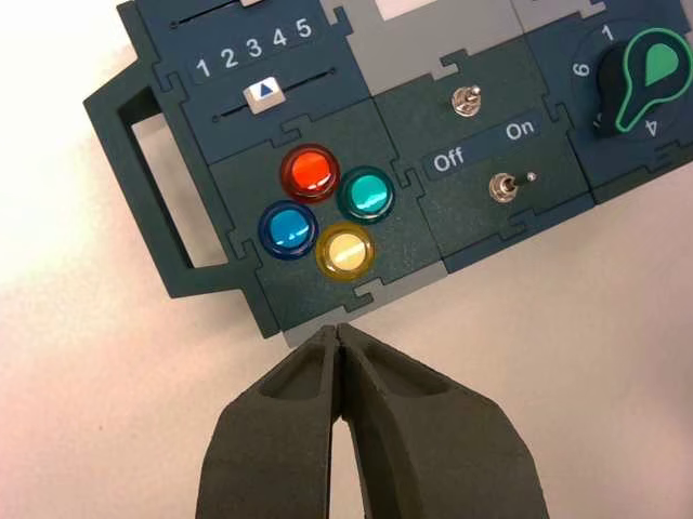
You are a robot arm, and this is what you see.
(1) How long would a straight line from the yellow button seen at (344, 252) to pixel (157, 53) be?
Solution: Somewhere around 139 mm.
(2) How much distance lies between pixel (552, 119) and pixel (16, 466), point to point?
Solution: I get 399 mm.
(3) Give me the range from the camera to the yellow button seen at (344, 252).
Solution: Looks like 244 mm.
(4) What's the camera depth reading for pixel (480, 97)?
Solution: 260 mm from the camera.
